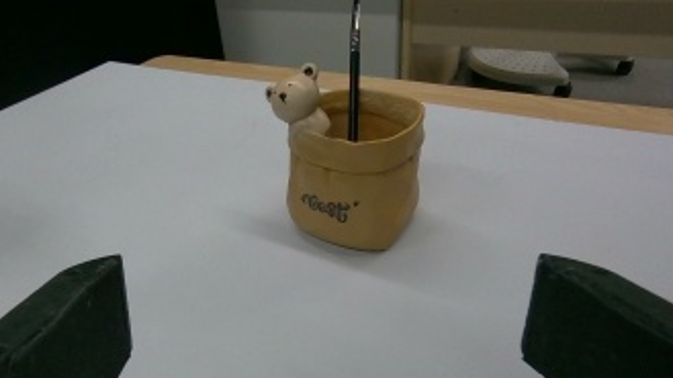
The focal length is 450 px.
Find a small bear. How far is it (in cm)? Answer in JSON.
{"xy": [293, 95], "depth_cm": 23.5}
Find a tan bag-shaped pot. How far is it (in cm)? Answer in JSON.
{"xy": [354, 178], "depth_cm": 24.2}
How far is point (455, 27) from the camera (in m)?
1.35
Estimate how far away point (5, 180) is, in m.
0.42
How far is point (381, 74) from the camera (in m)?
1.52
